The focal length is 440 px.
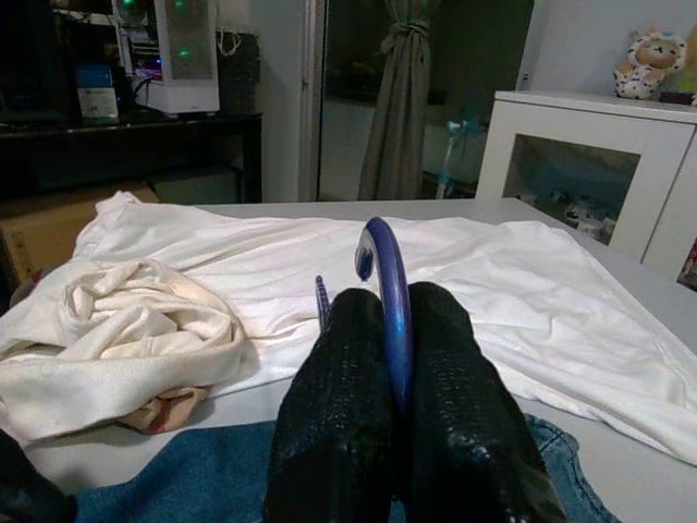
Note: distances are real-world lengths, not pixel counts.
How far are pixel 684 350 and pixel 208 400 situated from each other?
0.429 metres

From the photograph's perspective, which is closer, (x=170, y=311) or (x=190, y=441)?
(x=190, y=441)

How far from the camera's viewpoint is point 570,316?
0.448 metres

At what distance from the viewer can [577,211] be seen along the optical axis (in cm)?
101.6

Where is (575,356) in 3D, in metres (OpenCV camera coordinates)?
(0.202, 0.088, 0.387)

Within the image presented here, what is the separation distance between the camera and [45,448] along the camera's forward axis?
26.7 cm

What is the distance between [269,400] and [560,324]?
0.288m

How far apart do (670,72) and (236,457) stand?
120.1 cm

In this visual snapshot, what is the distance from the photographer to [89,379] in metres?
0.270

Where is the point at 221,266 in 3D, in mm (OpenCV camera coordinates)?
(-144, 11, 504)

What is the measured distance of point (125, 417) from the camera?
278mm

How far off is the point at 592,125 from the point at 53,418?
3.092ft

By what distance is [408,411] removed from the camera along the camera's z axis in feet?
0.216

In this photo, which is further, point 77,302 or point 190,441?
point 77,302

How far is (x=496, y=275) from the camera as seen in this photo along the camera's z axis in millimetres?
522

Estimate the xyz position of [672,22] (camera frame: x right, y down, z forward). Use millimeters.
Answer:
(748, -539, 1009)

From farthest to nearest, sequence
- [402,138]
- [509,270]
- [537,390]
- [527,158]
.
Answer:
[402,138], [527,158], [509,270], [537,390]

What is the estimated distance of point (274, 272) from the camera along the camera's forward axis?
1.637ft

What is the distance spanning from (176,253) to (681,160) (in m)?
0.847

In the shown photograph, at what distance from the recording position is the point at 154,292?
391mm

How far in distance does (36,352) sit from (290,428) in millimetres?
350

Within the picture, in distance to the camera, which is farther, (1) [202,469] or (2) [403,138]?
(2) [403,138]

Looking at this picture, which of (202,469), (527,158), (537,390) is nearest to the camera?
(202,469)
